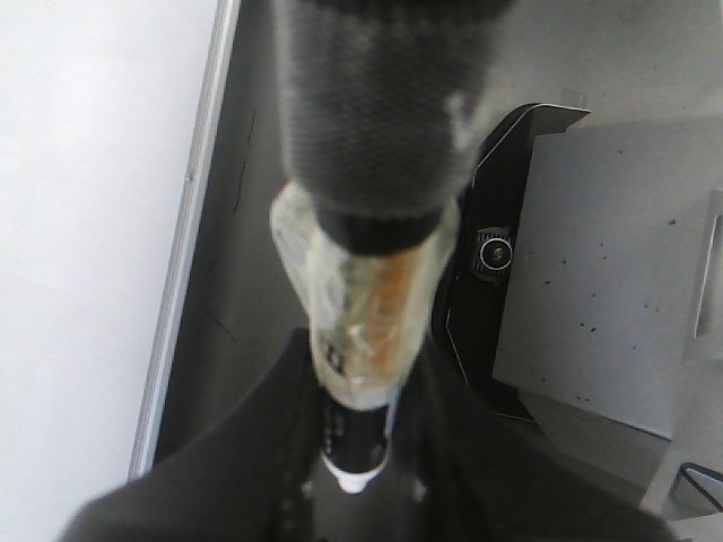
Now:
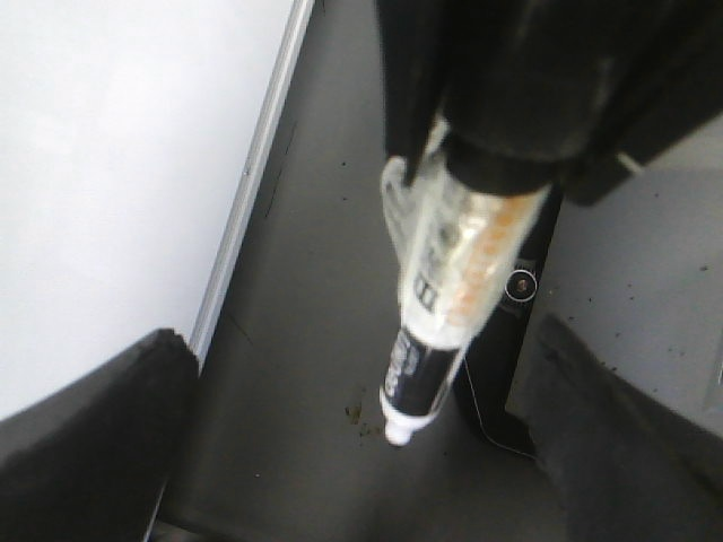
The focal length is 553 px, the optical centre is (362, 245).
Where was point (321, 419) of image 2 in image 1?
hidden
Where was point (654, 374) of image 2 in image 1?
[632, 332]
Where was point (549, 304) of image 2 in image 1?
[525, 270]
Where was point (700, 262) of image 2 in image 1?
[668, 216]
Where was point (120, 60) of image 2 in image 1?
[30, 75]
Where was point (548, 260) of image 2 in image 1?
[521, 225]
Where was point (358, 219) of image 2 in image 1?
hidden
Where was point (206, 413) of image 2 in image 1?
[197, 415]
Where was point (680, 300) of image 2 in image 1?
[651, 256]
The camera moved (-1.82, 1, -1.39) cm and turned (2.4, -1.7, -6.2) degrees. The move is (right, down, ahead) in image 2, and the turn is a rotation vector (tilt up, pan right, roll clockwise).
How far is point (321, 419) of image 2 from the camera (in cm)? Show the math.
Match in image 1: hidden, so can't triangulate
Estimated depth ≈ 103.8 cm
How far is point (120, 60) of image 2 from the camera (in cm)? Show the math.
Match in image 1: (30, 75)
Lens distortion: small
Without the rotation = (30, 75) rotated by (-2.4, 1.7, 6.2) degrees = (74, 70)
Parallax in x = 74 - 120 = -46 px
Pixels from centre = 74 - 362 = -288 px
Depth = (focal length × move right - pixels from centre × move ahead) / parallax = (553 × (-1.82) - (-288) × (-1.39)) / (-46) = (-1006.46 - 400.32) / (-46) = -1406.78 / (-46) = 30.6 cm
